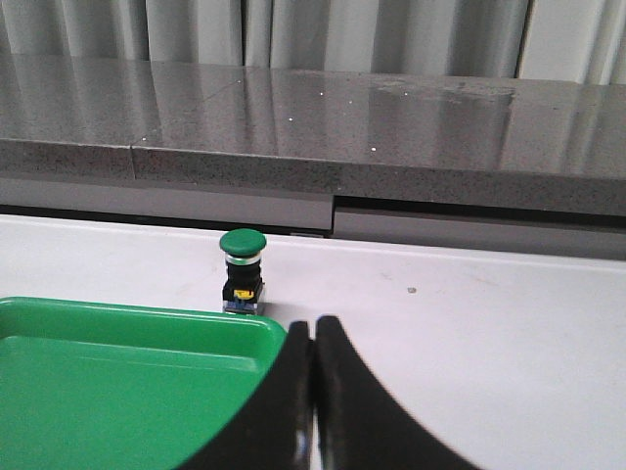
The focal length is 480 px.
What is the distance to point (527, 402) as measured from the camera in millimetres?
346

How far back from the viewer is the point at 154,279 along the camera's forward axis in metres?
0.475

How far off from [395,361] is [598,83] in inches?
35.65

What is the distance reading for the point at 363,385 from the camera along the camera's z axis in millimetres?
83

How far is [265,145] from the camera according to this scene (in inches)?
21.71

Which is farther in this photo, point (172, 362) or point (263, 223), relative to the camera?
point (263, 223)

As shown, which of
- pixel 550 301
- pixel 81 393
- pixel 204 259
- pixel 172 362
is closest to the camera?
pixel 81 393

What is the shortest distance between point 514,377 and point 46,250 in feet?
1.544

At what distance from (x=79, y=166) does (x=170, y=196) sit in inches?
4.03

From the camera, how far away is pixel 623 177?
486 millimetres

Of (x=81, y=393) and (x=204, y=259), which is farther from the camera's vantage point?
(x=204, y=259)

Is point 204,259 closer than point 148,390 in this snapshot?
No

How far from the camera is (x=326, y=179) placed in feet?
1.703

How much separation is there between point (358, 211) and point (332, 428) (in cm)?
48.0

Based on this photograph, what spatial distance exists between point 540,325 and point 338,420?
409 mm

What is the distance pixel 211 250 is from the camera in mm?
530

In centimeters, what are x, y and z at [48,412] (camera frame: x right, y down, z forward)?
(-17.4, 12.6, 32.3)

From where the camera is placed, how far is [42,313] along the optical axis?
1.275ft

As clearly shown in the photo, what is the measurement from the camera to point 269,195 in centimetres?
54.9

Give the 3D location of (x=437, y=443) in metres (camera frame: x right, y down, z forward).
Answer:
(0.017, 0.030, 0.066)

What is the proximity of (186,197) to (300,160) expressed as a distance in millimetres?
148

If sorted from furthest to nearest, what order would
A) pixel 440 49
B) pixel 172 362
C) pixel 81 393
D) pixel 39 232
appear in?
1. pixel 440 49
2. pixel 39 232
3. pixel 172 362
4. pixel 81 393

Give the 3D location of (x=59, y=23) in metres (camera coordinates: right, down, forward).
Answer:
(-0.549, -0.439, 1.063)
